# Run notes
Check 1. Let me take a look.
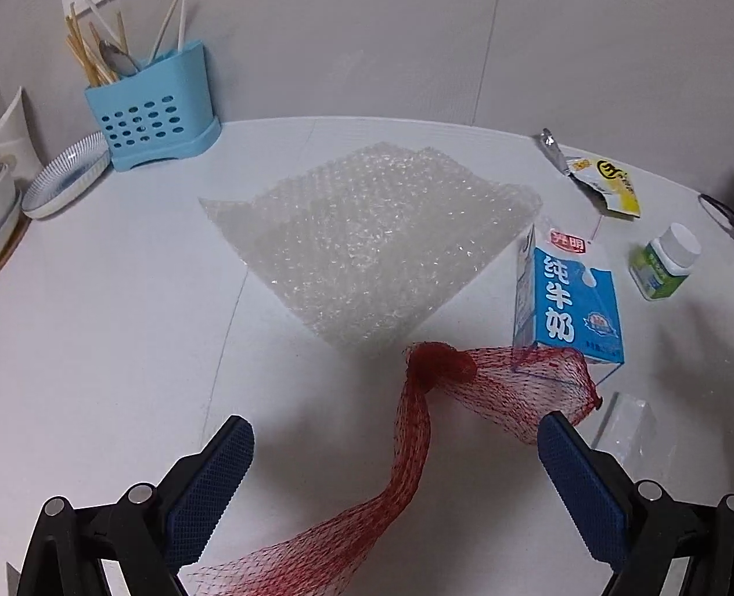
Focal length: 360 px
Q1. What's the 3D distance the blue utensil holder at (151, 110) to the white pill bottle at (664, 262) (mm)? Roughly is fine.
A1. 535 millimeters

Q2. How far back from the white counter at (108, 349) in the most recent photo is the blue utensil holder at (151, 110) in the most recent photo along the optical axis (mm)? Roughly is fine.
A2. 88 millimeters

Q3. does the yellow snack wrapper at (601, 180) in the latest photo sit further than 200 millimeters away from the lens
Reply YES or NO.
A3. YES

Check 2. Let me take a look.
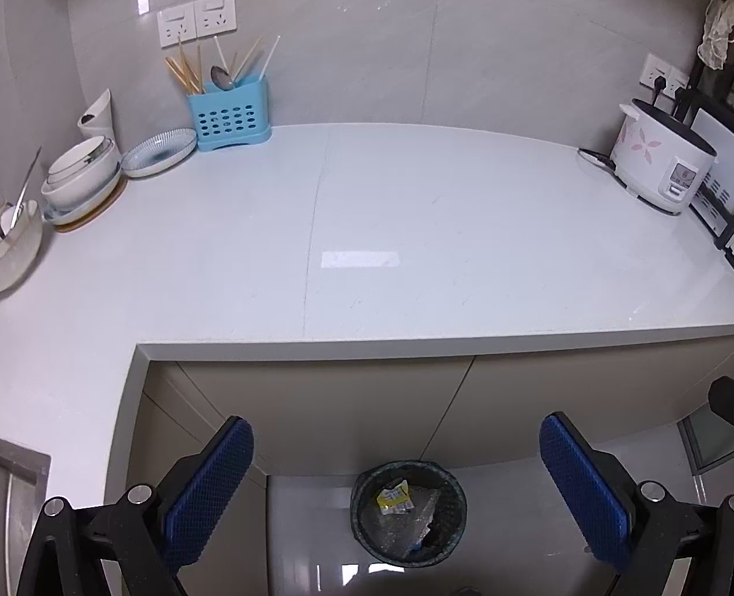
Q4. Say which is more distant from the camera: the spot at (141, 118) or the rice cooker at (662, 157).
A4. The spot at (141, 118)

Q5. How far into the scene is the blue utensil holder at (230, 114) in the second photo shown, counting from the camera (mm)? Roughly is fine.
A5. 596 millimeters

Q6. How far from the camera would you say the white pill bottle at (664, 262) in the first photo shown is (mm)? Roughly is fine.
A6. 220 millimeters

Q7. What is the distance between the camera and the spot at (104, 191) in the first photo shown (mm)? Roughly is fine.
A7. 355 millimeters

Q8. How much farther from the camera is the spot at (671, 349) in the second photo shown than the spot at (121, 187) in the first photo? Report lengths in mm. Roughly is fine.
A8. 105 millimeters

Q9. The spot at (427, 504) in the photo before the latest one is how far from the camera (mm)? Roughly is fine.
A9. 169 millimeters

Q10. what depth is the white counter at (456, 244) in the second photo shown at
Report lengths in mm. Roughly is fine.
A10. 458 millimeters

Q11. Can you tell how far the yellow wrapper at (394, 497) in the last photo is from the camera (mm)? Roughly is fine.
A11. 858 millimeters

